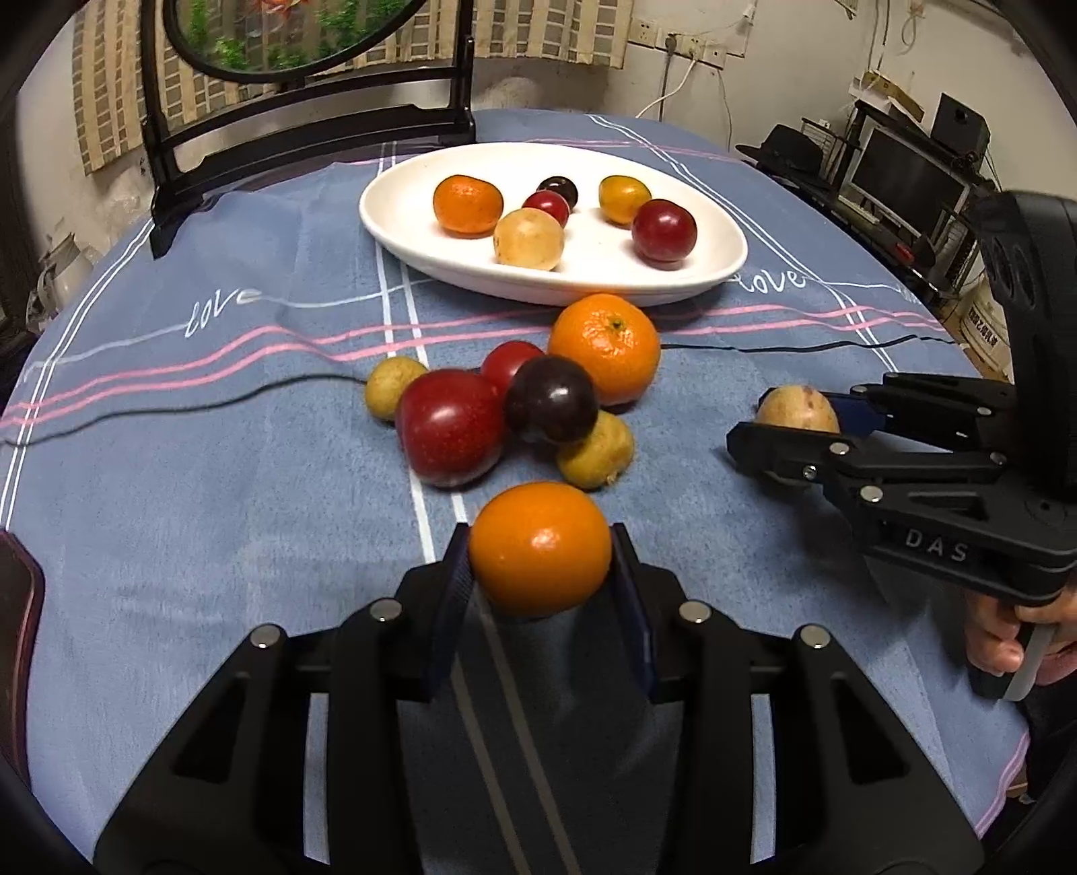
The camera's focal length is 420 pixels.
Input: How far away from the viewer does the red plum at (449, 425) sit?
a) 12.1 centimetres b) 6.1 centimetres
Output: a
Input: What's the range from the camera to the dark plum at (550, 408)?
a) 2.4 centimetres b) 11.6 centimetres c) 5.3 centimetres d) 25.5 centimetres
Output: b
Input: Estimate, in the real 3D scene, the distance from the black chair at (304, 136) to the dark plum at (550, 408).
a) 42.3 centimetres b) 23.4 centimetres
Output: a
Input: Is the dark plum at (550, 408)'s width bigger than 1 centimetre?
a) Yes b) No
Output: a
